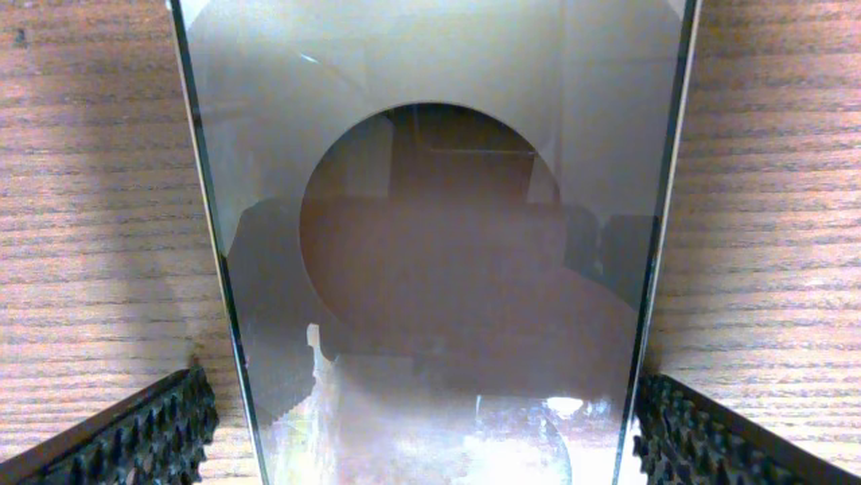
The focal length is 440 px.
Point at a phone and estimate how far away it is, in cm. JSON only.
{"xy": [437, 135], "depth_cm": 7.3}
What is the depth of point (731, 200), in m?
0.082
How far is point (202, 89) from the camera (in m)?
0.072
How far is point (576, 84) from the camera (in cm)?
6.9
